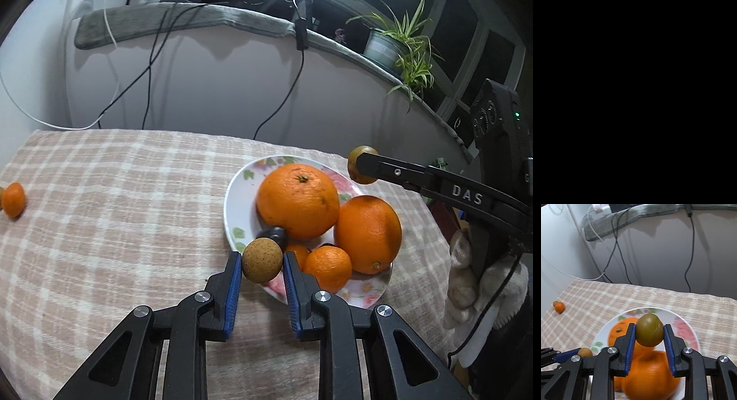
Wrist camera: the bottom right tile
(1) Depth of the green fruit near (649, 330) from the viewer?
Solution: about 10.8 centimeters
(2) Could you tell me whether the green fruit near (649, 330) would fit into a gap 1 centimeter wide?
Solution: nope
